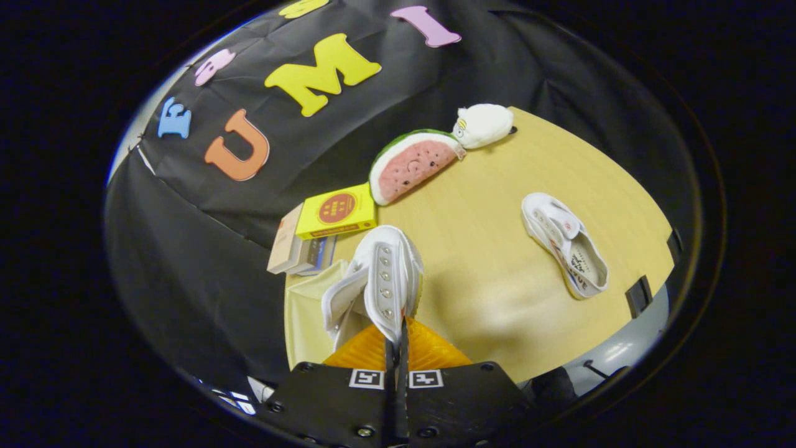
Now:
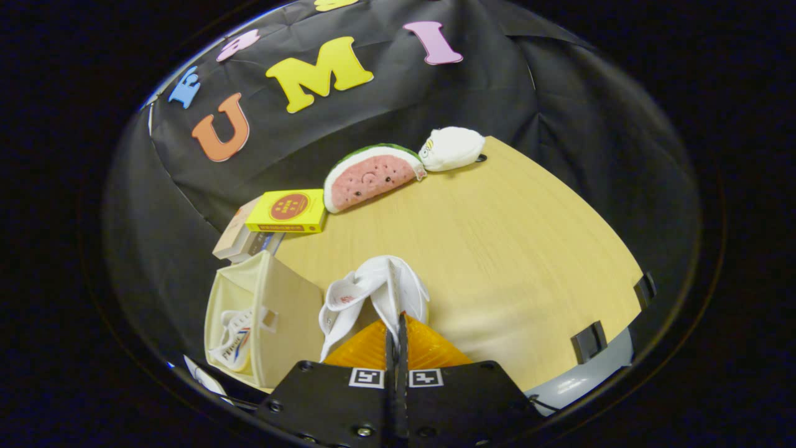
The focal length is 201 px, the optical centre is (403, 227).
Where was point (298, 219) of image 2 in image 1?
[350, 219]
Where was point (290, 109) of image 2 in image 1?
[305, 113]
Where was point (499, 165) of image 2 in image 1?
[530, 134]
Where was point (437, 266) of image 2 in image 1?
[506, 239]
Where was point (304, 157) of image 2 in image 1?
[334, 156]
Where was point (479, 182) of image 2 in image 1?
[517, 152]
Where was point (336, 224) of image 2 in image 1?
[388, 216]
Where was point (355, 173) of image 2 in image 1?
[399, 164]
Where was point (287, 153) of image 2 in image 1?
[315, 156]
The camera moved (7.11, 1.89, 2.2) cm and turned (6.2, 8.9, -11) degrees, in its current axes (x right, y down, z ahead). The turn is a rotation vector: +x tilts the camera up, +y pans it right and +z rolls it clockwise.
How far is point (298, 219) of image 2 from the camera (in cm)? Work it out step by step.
Same point in image 1: (350, 219)
Lens distortion: too large to triangulate
Depth by eye ~ 51.5 cm
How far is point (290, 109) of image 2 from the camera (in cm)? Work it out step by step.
Same point in image 1: (305, 113)
Lens distortion: too large to triangulate
Depth by eye ~ 53.6 cm
